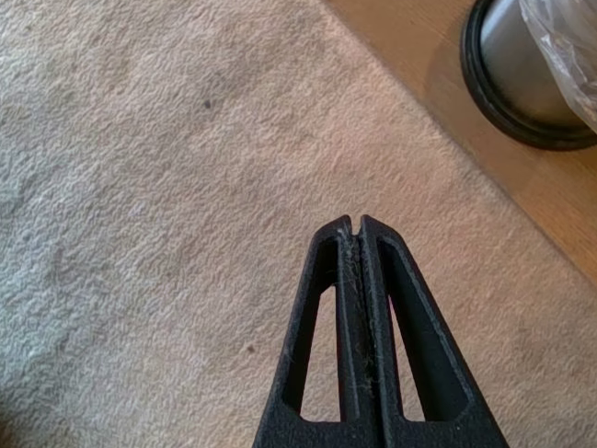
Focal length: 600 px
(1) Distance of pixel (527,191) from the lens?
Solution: It's about 0.702 meters away.
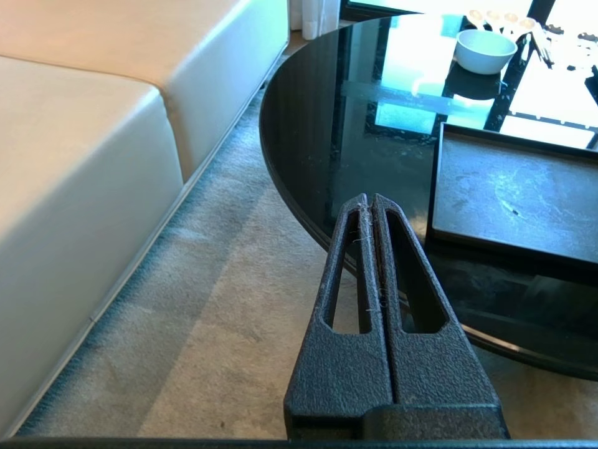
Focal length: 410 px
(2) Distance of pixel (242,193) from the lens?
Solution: It's about 1.201 meters away.
